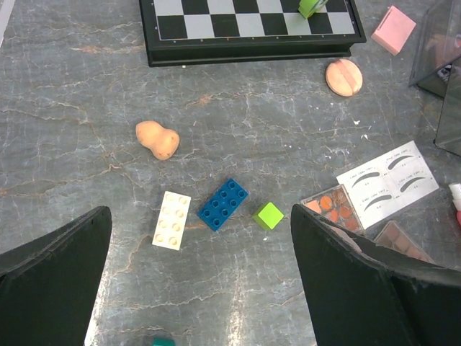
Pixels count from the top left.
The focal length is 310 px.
quick one: does the blue brick at pixel (229, 196) move right or left to get to the pink rectangular compact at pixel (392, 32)?
Right

Measured from the pink rectangular compact, is the blue brick at pixel (229, 196) up or down in the camera frame?
Down

From this view, does the blue brick at pixel (229, 196) appear narrower than 0.6 in? True or false?
False

